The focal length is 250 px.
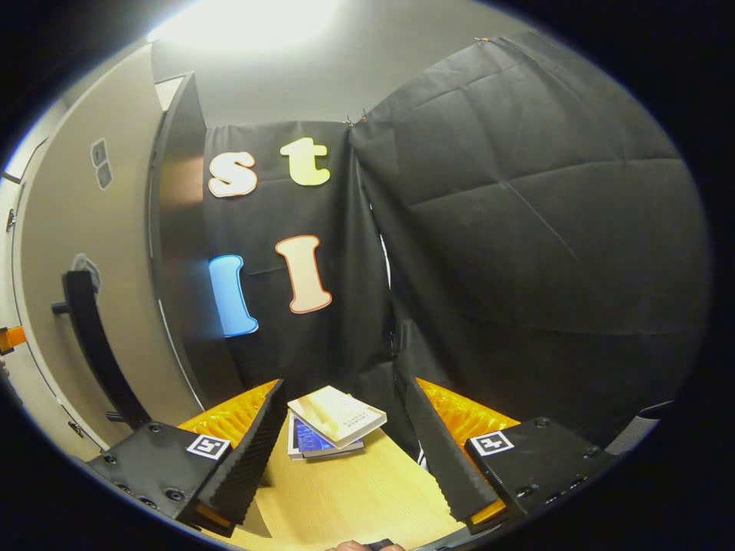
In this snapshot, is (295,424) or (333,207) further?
(333,207)

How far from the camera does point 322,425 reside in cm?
50.2

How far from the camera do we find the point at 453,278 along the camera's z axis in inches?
25.01

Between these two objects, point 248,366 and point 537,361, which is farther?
point 248,366

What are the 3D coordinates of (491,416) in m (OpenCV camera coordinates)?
(0.062, 0.076, 0.088)

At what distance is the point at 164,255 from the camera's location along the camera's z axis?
242 mm

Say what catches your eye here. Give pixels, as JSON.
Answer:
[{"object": "wooden floor", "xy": [344, 498]}]

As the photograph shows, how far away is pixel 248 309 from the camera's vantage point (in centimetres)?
71.0

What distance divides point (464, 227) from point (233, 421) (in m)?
0.608

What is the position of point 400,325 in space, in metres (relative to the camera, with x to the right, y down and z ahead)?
(0.124, 0.211, 0.891)

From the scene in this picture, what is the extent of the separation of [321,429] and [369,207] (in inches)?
33.58

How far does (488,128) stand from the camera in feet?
1.431

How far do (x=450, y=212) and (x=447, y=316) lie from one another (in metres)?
0.333

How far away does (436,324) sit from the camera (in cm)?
72.7

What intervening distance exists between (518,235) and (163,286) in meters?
0.638

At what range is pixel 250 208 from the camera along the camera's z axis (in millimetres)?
746

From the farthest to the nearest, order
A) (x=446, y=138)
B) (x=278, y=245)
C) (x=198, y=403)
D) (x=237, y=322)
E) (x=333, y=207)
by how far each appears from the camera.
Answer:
(x=333, y=207) → (x=278, y=245) → (x=237, y=322) → (x=446, y=138) → (x=198, y=403)

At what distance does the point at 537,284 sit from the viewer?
425mm
